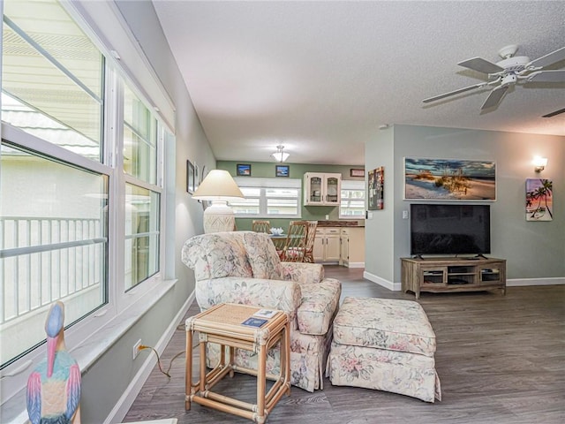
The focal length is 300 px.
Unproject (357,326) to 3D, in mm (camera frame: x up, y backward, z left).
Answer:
(-697, -1820, -460)

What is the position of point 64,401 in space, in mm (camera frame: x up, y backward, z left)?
(-442, -696, 510)

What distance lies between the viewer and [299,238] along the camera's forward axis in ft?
18.4

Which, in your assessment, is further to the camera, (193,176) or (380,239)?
(380,239)

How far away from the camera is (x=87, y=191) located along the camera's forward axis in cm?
142

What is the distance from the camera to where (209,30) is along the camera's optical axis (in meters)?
2.16

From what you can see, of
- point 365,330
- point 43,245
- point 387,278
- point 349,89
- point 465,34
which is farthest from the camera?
point 387,278

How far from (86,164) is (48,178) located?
200mm

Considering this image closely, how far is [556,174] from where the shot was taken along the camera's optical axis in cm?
491

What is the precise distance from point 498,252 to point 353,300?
150 inches

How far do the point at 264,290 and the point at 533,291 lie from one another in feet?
15.2

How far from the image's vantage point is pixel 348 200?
784 cm

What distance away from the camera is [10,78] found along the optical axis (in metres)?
0.98

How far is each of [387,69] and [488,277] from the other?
3319mm

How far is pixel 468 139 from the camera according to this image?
183 inches

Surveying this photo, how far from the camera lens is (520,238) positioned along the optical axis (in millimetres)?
4797

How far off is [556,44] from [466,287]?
118 inches

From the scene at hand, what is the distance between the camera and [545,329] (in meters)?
2.86

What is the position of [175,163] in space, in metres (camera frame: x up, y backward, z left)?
(0.44, -2.71, 0.97)

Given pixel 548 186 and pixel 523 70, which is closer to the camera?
pixel 523 70

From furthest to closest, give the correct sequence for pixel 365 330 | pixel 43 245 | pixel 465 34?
pixel 465 34, pixel 365 330, pixel 43 245

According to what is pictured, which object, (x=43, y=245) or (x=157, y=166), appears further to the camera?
(x=157, y=166)

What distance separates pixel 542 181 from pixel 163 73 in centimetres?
575
